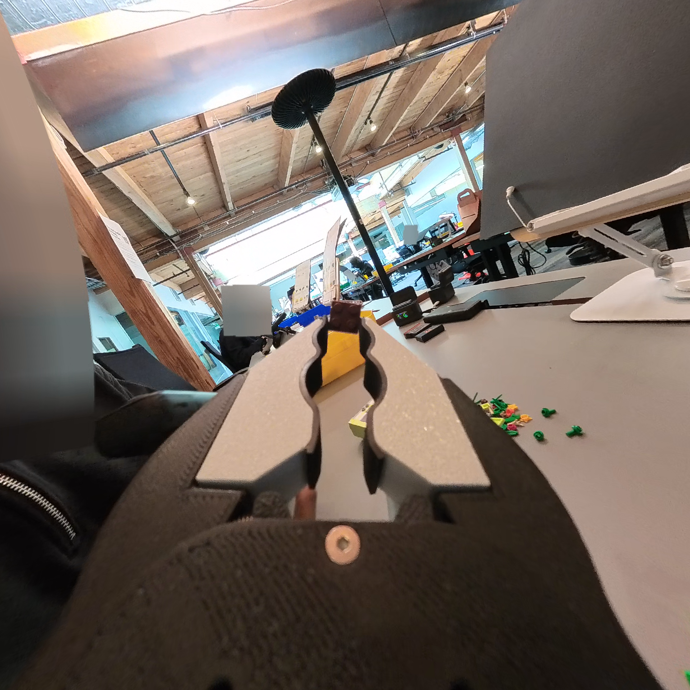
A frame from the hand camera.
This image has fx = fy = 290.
For this image, is the camera closer to point column 331, row 122 or not, when compared with point column 658, row 515? True or false?
false
Distance of point column 248, row 648 from the lens?
approx. 4 cm
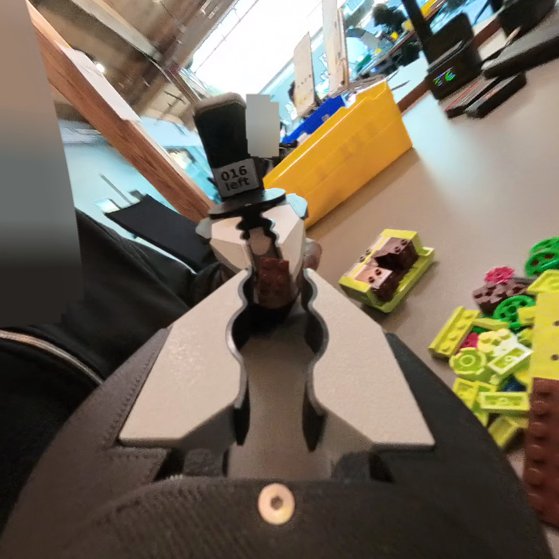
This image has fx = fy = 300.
For this image, is the camera closer to point column 342, row 16 or not, when compared with point column 504, row 320? True or false?
false
Distance of point column 304, row 74 from the lens?
approx. 229 cm
